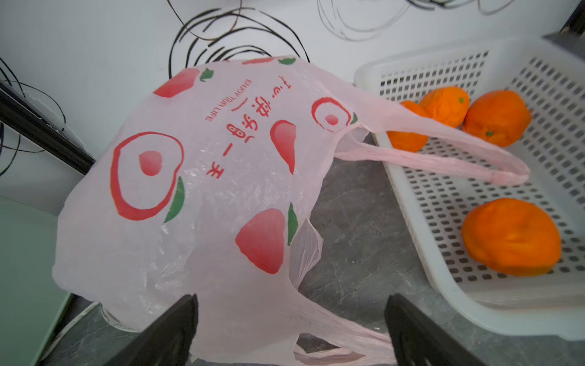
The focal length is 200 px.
Hooking the orange located at (508,231) and towing it rightward across the picture would take it which way, toward the centre or away from the centre?
Answer: away from the centre
Suppose the planner flips the frame vertically. Which side, right or left, holds the white perforated plastic basket located at (421,189)?
Answer: right
